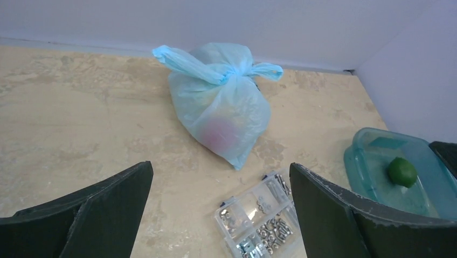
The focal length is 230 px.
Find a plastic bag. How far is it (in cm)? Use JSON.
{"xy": [219, 101], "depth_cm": 43.0}
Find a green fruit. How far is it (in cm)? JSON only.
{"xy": [402, 172], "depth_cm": 65.1}
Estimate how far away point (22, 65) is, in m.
0.437
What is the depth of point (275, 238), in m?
0.462
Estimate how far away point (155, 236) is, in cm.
38.8
